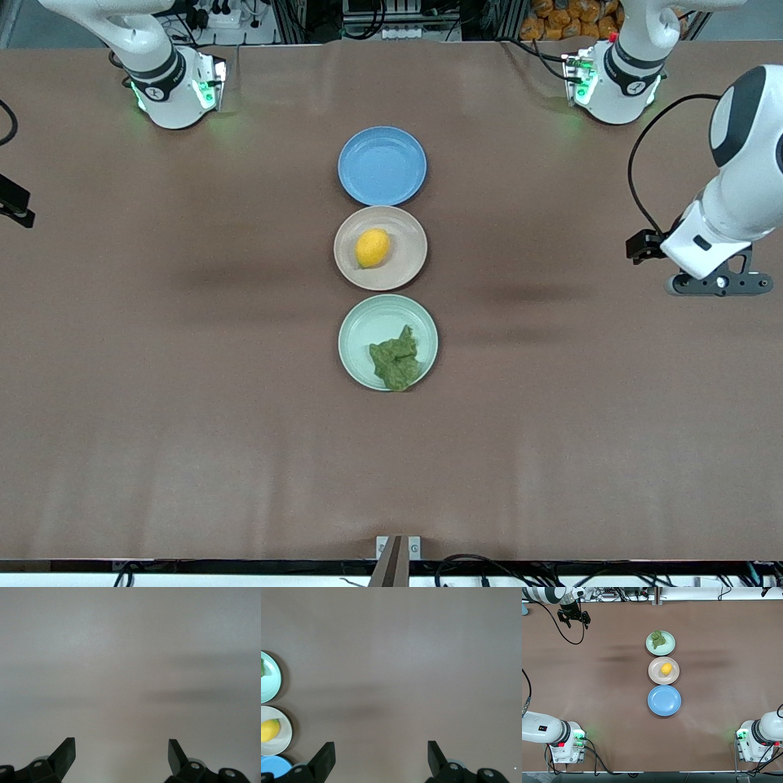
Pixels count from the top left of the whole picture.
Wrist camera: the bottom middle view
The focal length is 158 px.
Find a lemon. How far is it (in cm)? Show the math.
Position in the image: (269, 731)
Edge pixels: (270, 719), (270, 740)
Size in the image = 740 - 719 = 21 px
Real size ≈ 7.4 cm
Depth = focal length * real size / size in the image = 158 * 7.4 / 21 = 55.7 cm
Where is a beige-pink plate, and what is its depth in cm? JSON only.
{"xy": [285, 726], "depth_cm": 59.2}
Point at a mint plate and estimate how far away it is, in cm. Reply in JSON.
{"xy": [270, 681], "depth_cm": 56.7}
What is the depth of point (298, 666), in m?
0.58
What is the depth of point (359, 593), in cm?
54.1
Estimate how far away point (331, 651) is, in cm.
56.9
